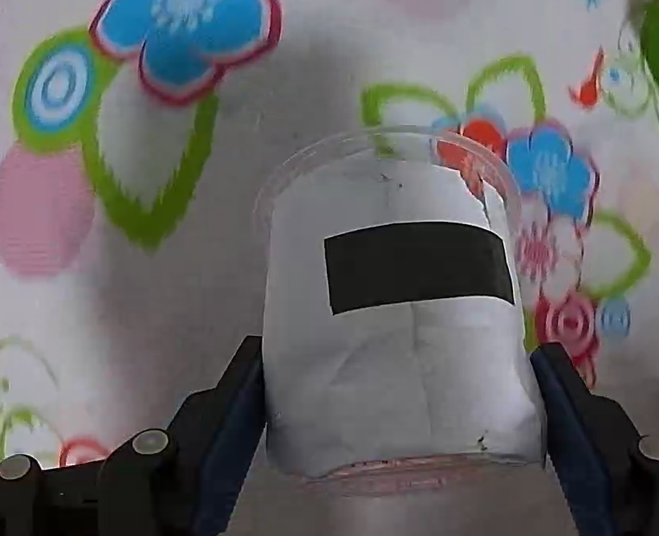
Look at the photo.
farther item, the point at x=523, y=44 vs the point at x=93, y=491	The point at x=523, y=44
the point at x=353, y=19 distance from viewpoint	18 centimeters
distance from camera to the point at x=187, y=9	18 centimeters
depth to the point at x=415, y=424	8 centimeters
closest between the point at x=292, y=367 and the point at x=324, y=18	The point at x=292, y=367
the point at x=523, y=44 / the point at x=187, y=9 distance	14 centimeters
